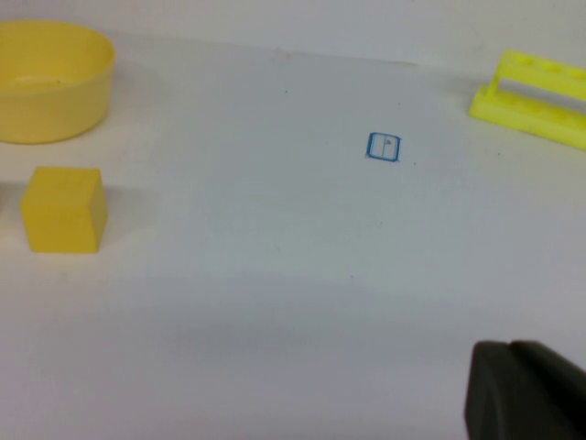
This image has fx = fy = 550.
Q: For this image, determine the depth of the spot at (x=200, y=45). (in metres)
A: 0.557 m
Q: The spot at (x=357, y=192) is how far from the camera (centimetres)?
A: 40.2 cm
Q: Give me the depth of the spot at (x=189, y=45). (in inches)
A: 21.8 in
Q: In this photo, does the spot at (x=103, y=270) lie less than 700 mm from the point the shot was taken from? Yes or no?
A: Yes
